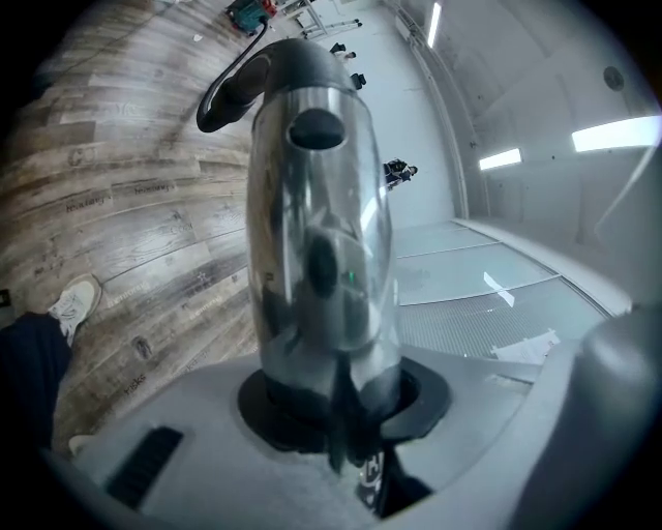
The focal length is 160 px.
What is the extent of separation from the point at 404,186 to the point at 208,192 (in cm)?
430.3

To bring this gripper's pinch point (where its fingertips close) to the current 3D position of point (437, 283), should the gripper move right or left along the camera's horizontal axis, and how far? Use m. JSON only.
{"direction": "right", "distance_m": 0.973}

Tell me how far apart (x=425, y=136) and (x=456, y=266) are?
3806 mm

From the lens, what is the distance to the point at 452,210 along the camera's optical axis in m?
3.567

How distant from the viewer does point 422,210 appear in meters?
3.786

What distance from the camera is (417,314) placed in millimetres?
1083

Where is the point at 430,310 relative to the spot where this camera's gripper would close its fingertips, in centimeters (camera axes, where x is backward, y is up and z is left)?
(-95.8, -29.9, -72.5)

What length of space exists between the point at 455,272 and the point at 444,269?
14.0 centimetres

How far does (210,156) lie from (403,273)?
1923mm

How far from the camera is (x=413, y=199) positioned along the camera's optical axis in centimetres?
375.6

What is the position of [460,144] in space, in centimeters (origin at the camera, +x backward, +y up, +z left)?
(-266.5, 294.7, -309.7)

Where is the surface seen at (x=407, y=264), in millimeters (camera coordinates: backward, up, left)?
(-1908, -6, -924)

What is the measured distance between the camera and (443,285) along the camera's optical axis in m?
1.289

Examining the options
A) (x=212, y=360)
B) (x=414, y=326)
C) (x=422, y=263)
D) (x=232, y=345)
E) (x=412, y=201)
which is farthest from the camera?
(x=412, y=201)

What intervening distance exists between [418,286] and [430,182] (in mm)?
3563

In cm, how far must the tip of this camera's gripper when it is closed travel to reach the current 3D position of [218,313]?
72.0

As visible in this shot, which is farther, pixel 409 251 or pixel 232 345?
pixel 409 251

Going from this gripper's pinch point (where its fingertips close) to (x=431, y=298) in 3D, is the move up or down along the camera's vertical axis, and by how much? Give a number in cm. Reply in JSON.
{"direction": "down", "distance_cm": 23.7}

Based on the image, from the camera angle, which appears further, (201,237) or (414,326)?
(414,326)

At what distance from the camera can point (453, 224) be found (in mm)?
3090

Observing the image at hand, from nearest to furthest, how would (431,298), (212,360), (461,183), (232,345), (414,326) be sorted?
(212,360) → (232,345) → (414,326) → (431,298) → (461,183)

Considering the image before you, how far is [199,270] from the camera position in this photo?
531mm

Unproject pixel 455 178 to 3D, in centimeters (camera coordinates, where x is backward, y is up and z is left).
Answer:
(-324.9, 226.6, -319.6)

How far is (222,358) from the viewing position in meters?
0.546

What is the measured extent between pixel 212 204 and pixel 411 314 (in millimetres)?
1428

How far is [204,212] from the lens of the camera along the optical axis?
0.567 metres
